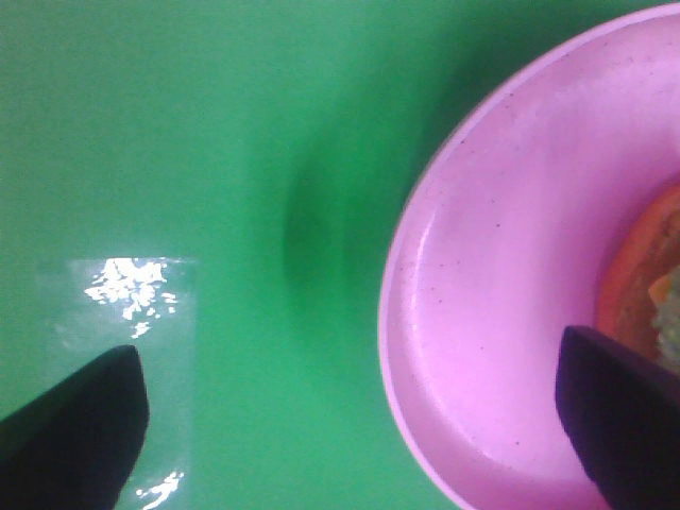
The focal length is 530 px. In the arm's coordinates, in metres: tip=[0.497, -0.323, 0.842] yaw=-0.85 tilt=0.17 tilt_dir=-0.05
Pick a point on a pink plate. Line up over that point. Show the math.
Pink plate: pixel (517, 215)
Spot straight below the gripper: (310, 269)
Error right in the picture ~ 0.074 m
Error up in the picture ~ 0.021 m
Picture right, in the arm's axes = (cos(yaw), sin(yaw)) = (cos(-0.85), sin(-0.85)) = (0.660, -0.751)
Picture up, in the arm's axes = (-sin(yaw), cos(yaw)) = (0.751, 0.660)
Move = error right * picture right + error up * picture up = 0.074 * (0.660, -0.751) + 0.021 * (0.751, 0.660) = (0.065, -0.042) m
Target = tip + move = (0.497, -0.323) + (0.065, -0.042) = (0.562, -0.365) m
Distance to move = sqrt(0.065**2 + (-0.042)**2) = 0.077 m
Lined up before the move (within 0.02 m)? 0.077 >= 0.02, so no
